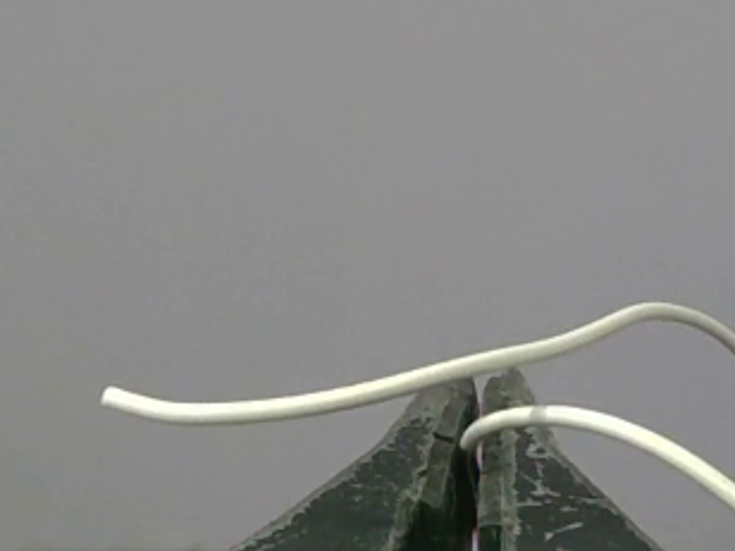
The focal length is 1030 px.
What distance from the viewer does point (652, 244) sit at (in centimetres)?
72.9

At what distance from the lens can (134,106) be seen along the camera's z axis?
0.596 meters

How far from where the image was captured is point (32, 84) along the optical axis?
57.7 centimetres

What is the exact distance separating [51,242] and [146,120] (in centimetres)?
8.4

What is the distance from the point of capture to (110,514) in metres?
0.638

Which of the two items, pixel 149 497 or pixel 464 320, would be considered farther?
pixel 464 320

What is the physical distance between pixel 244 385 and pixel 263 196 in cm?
11.6

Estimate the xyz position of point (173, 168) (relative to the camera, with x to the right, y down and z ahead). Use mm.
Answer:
(-108, -61, 609)

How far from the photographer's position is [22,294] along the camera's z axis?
1.958 feet

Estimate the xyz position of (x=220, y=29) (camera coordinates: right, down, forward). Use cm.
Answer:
(-8.1, -13.9, 60.2)

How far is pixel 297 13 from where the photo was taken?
2.013ft

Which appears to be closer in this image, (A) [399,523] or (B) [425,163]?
(A) [399,523]

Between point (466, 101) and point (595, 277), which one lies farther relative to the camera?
point (595, 277)

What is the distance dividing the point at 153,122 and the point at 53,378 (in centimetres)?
15.4

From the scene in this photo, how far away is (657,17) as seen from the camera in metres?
0.692

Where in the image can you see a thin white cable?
(306, 404)

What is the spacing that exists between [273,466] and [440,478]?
1.901 ft

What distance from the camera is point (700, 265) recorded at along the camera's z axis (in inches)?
29.42
